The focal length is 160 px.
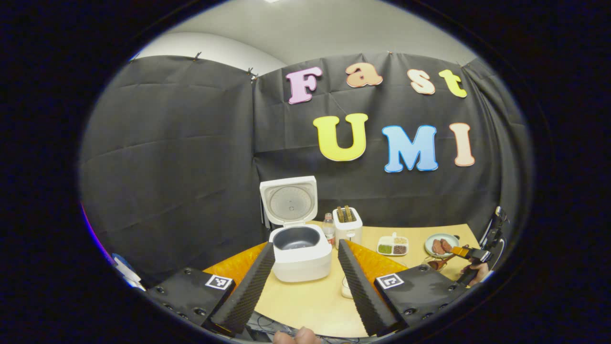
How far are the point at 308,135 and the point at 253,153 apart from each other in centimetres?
50.5

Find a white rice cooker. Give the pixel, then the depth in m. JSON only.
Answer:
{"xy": [300, 253], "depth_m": 0.493}

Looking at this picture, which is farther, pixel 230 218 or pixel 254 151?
pixel 254 151

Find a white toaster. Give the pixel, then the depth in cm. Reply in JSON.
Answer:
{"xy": [347, 225], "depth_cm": 66.3}

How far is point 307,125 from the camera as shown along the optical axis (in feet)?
3.358

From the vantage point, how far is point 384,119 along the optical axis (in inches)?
30.99

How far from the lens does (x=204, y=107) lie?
2.531ft

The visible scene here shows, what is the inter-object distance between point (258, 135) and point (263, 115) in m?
0.202

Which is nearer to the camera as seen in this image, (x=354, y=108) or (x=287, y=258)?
(x=287, y=258)

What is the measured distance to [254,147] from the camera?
1.231m

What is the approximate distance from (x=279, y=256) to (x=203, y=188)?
659 millimetres

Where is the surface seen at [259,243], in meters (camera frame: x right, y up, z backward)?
(-0.400, -0.685, -1.154)

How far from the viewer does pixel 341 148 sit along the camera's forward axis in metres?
0.950

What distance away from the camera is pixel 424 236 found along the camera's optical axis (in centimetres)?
58.5

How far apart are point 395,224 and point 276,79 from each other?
164.7 cm

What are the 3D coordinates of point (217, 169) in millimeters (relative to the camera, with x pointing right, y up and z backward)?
(-585, 37, -899)

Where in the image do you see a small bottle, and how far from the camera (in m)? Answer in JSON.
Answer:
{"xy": [328, 227], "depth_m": 0.723}

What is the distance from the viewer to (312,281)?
481 millimetres

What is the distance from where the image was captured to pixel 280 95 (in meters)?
1.091

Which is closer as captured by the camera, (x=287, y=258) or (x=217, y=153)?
(x=287, y=258)
